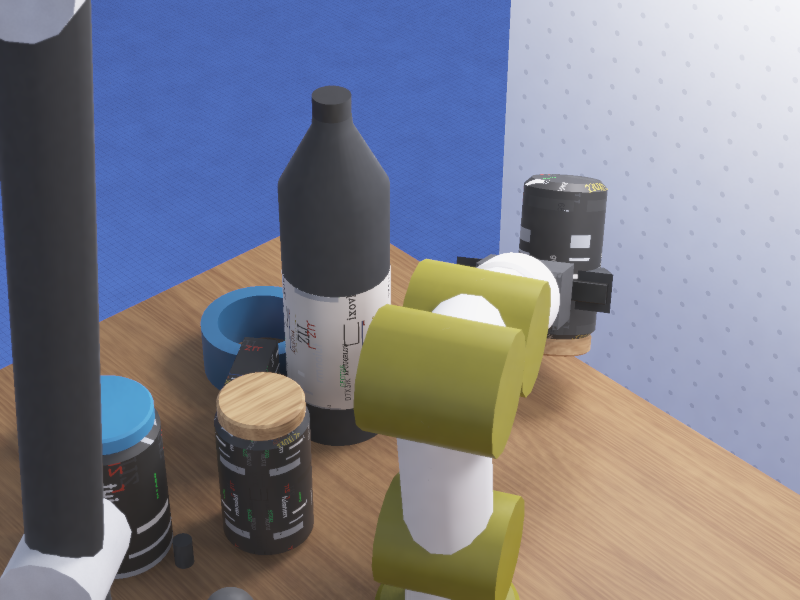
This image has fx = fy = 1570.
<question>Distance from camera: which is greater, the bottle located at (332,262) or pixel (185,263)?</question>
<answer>pixel (185,263)</answer>
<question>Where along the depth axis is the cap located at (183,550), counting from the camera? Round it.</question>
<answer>1.2 m</answer>
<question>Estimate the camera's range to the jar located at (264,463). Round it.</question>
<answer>1.2 m</answer>
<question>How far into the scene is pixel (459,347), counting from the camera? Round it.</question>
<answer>0.9 m</answer>
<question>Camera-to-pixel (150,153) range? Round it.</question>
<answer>3.2 m</answer>
